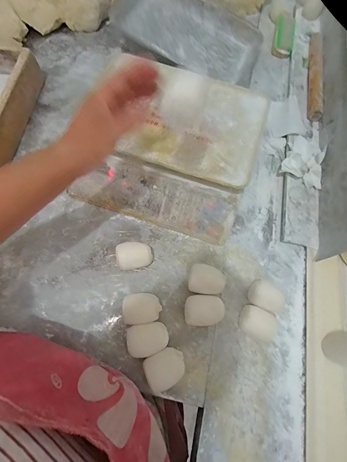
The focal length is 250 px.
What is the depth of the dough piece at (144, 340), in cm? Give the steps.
Opposite edges: (126, 340), (168, 340)
Physical span: about 7.0 cm
Span in pixels = 168 - 126 = 42 px
Depth = focal length * physical span / span in pixels = 250 * 7.0 / 42 = 41.7 cm
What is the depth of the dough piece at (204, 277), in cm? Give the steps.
Opposite edges: (188, 279), (226, 279)
Physical span: about 6.8 cm
Span in pixels = 226 - 188 = 38 px
Depth = focal length * physical span / span in pixels = 250 * 6.8 / 38 = 44.7 cm
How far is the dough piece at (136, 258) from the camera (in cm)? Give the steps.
Opposite edges: (115, 256), (153, 256)
Physical span: about 6.9 cm
Span in pixels = 153 - 115 = 38 px
Depth = focal length * physical span / span in pixels = 250 * 6.9 / 38 = 45.4 cm
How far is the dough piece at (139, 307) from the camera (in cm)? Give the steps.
Opposite edges: (121, 309), (162, 309)
Physical span: about 6.9 cm
Span in pixels = 162 - 121 = 41 px
Depth = focal length * physical span / span in pixels = 250 * 6.9 / 41 = 42.1 cm
